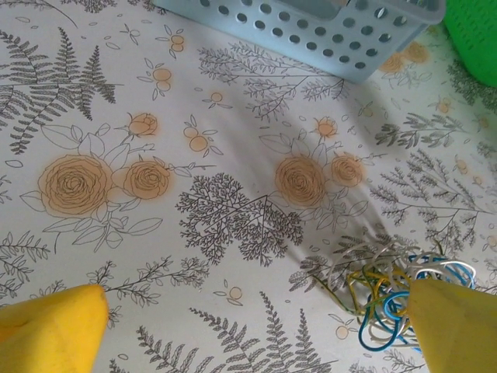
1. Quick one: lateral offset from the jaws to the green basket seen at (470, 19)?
8.4 in right
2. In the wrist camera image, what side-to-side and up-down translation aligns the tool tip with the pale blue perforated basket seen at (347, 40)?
2.8 in right, 2.8 in up
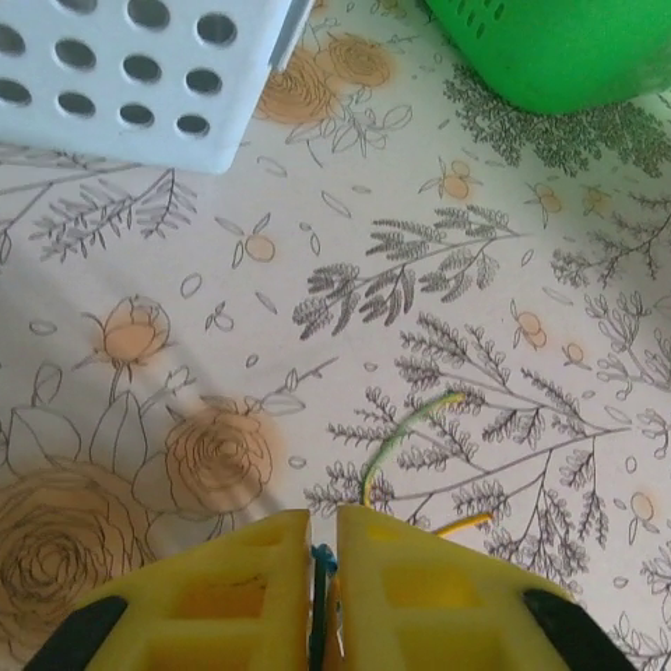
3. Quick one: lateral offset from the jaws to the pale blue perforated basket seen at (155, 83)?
1.6 in left
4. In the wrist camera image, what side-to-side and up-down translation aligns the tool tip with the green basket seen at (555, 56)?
3.6 in right, 3.1 in up
